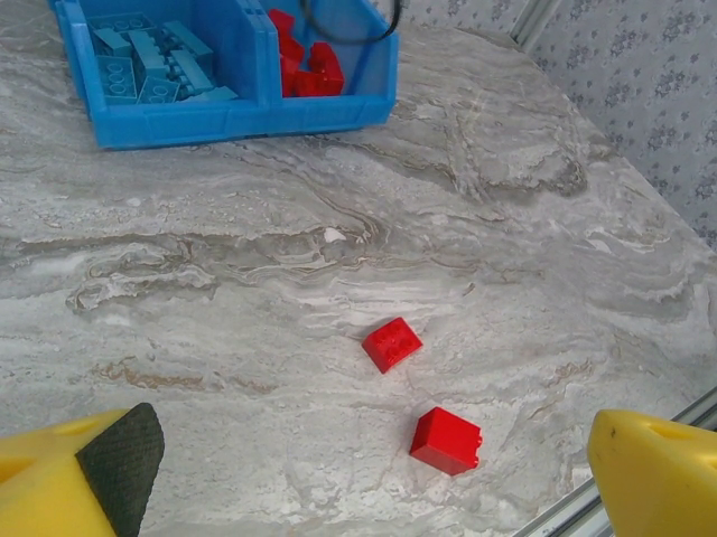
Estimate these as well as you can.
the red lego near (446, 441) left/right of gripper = Right.
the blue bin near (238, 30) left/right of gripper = Left.
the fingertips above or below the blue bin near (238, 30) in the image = Below.
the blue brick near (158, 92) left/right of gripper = Left.
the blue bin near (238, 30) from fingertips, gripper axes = 12.7 cm left, 9.8 cm up, 40.5 cm forward.
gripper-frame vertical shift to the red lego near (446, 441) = 17.7 cm down.
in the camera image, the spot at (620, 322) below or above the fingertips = Above.
